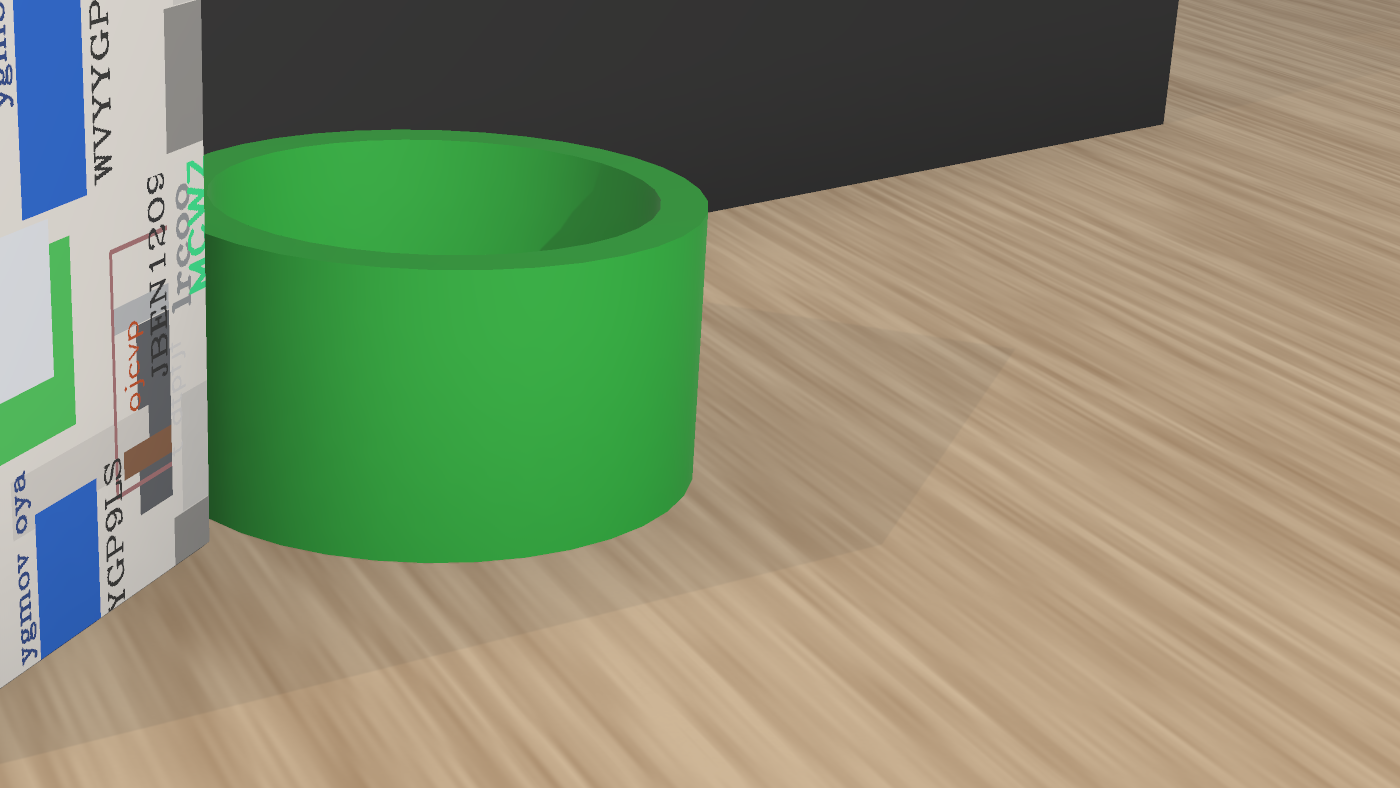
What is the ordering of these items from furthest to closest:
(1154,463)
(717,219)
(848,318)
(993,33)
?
1. (993,33)
2. (717,219)
3. (848,318)
4. (1154,463)

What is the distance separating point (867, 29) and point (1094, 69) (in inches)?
4.05

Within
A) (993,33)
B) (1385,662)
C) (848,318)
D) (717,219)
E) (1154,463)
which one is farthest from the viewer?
(993,33)

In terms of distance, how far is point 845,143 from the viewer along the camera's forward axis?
602 millimetres

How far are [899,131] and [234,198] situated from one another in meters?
0.26

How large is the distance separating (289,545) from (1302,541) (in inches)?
6.67

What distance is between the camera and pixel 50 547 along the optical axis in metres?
0.32

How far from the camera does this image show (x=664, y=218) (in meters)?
0.38

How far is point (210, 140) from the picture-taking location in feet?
1.53

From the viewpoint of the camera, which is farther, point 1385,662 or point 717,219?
point 717,219

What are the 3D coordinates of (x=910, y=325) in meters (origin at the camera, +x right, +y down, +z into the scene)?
(0.045, -0.015, 0.494)

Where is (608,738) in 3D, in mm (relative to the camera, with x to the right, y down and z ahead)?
(-12, 46, 311)

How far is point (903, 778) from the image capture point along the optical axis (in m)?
0.30

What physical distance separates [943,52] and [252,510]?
0.31 meters

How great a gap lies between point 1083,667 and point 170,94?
15.7 cm

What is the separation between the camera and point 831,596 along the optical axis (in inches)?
14.11

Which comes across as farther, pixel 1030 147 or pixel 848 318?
pixel 1030 147

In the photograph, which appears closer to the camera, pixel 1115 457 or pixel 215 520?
pixel 215 520

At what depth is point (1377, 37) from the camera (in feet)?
2.86

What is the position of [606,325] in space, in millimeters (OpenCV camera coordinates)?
(-15, -11, 361)

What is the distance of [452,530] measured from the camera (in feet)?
1.18

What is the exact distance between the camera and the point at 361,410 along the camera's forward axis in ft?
1.16
